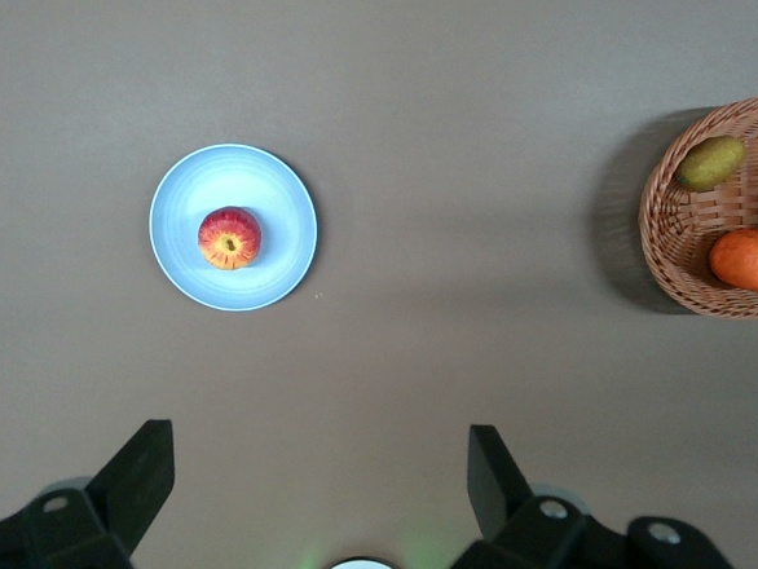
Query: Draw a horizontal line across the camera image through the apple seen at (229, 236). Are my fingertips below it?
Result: Yes.
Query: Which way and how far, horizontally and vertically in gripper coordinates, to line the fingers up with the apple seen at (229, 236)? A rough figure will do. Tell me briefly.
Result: Move 13 cm left and 6 cm up.
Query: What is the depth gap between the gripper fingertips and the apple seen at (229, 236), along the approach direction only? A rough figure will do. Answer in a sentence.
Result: The approach depth from the fingertips to the apple seen at (229, 236) is about 39 cm.
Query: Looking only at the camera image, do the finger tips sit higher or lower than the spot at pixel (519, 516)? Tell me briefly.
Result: The finger tips are higher in the camera image.
